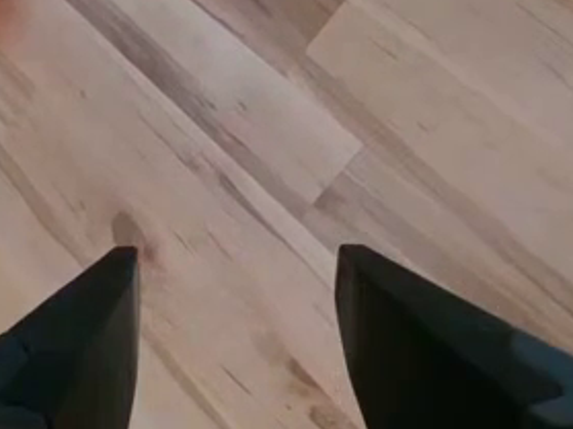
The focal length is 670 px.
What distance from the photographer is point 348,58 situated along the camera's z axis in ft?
0.94

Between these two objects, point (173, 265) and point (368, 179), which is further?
point (173, 265)

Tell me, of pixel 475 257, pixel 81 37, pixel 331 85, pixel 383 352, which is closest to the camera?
pixel 383 352

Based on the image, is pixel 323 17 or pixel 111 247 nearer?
pixel 323 17

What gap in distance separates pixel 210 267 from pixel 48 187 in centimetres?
10.8

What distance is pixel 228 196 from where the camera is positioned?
0.30 m

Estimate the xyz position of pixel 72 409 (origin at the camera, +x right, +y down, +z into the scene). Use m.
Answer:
(-0.021, 0.019, 0.065)

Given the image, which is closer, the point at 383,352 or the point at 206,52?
the point at 383,352

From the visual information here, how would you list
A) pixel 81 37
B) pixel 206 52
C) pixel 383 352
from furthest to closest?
pixel 81 37 > pixel 206 52 > pixel 383 352

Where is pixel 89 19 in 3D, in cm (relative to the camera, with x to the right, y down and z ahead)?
(-10.6, -10.5, 34.1)

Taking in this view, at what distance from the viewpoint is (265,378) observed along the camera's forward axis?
0.29 metres

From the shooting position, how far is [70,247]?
1.096 ft

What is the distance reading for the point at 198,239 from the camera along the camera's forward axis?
305mm

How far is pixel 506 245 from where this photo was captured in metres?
0.26

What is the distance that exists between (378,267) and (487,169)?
17.9cm

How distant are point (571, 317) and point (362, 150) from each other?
96 mm

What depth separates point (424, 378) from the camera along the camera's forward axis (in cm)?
7.9

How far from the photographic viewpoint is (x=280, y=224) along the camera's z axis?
29.2 cm

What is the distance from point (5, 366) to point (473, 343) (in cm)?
4.9

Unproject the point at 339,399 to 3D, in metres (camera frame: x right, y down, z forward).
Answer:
(0.020, 0.073, 0.278)

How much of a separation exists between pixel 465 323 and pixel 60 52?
0.32m

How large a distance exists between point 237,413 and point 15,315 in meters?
0.14

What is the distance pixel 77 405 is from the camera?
65 mm
